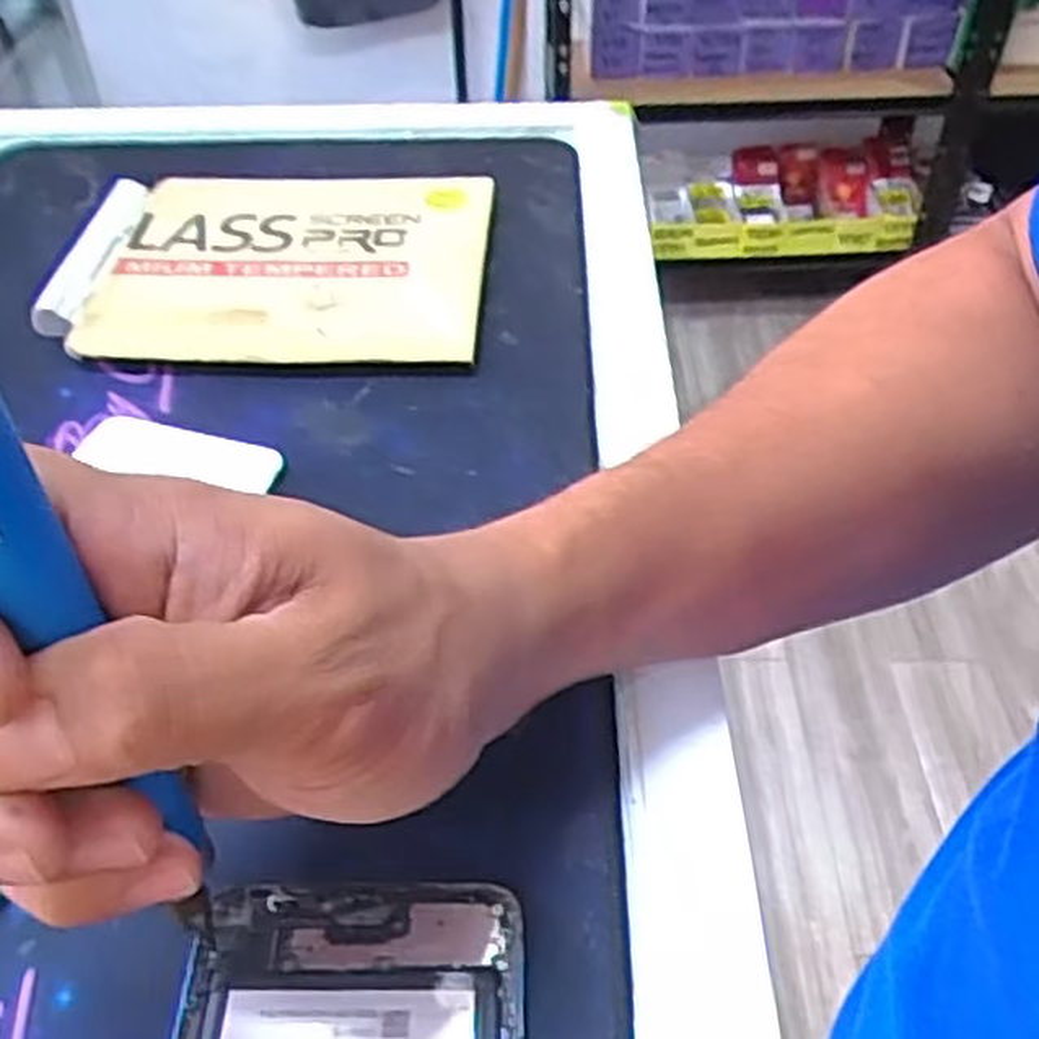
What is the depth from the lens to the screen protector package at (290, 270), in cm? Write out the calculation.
Opposite edges: (52, 276), (485, 276)
Physical size across the line of sight ≈ 18.0 cm
Size in pixels = 485 − 52 = 433 px
Focal length ≈ 1060 px
Depth = focal length × physical size / size in pixels = 1060 × 18.0 / 433 = 44.1 cm
